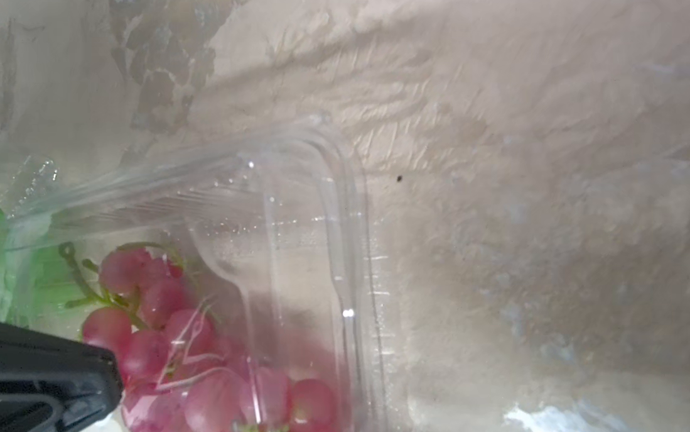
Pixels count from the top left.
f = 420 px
Of the two, the point at (x=239, y=82) and the point at (x=109, y=48), the farther is the point at (x=109, y=48).
Measured from the camera, the point at (x=519, y=79) is 135 millimeters away.
Given the point at (x=443, y=258) and the point at (x=614, y=129), the farther one from the lens is the point at (x=443, y=258).
The point at (x=447, y=312) lies at roughly 143 millimeters from the camera.
The z-distance from the camera to the point at (x=453, y=53) is 145 millimeters.
